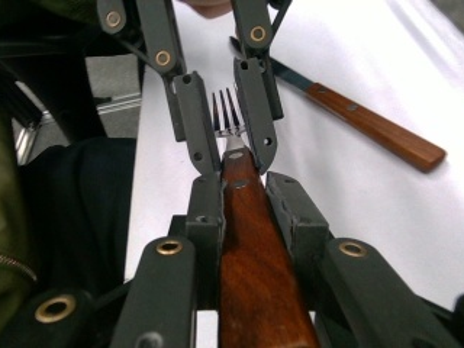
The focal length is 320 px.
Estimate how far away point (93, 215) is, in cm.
31.0
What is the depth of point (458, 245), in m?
0.158
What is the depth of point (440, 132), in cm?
19.6
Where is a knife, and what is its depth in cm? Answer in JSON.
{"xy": [369, 122], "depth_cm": 20.0}
